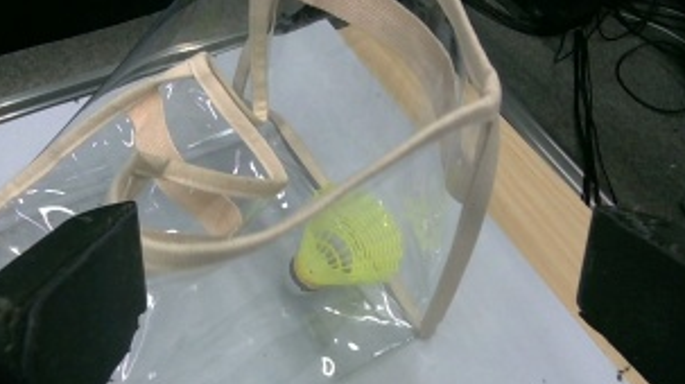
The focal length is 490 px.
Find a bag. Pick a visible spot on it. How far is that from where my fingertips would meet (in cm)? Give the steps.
Where the fingertips would meet: at (359, 222), depth ≈ 11.2 cm
Bag: at (290, 123), depth ≈ 41.5 cm
Ahead = object depth - fingertip depth = 41.5 - 11.2 = 30.3 cm
Right of the fingertips ≈ -3.4 cm
Down from the fingertips ≈ -6.6 cm
Straight-line distance = √(ahead² + right² + down²) = √(30.3² + (-3.4)² + (-6.6)²) = 31.2 cm
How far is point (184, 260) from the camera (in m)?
0.138
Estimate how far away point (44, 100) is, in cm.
116.8
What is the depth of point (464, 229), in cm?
21.8
